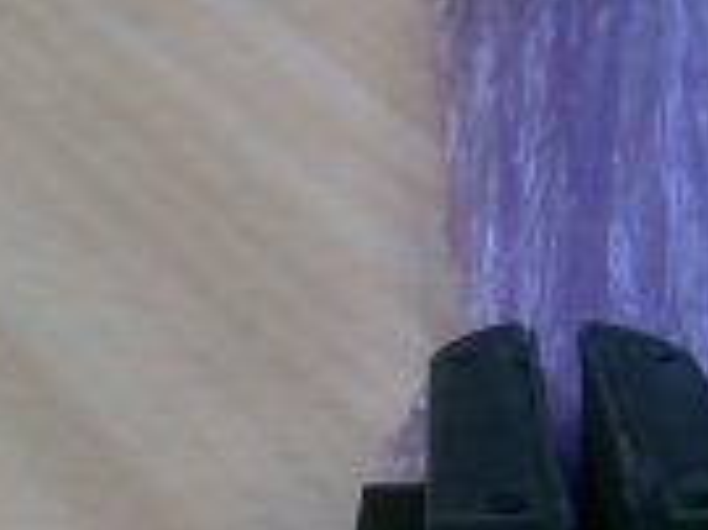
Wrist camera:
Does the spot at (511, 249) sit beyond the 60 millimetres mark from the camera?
yes
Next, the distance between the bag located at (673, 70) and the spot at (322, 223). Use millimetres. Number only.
45
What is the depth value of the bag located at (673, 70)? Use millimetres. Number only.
132
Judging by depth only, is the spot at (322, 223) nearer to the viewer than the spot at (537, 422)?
no
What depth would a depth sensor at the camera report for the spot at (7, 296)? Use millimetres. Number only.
130
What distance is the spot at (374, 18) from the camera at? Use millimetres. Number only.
154
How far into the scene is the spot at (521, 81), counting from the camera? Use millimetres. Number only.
133
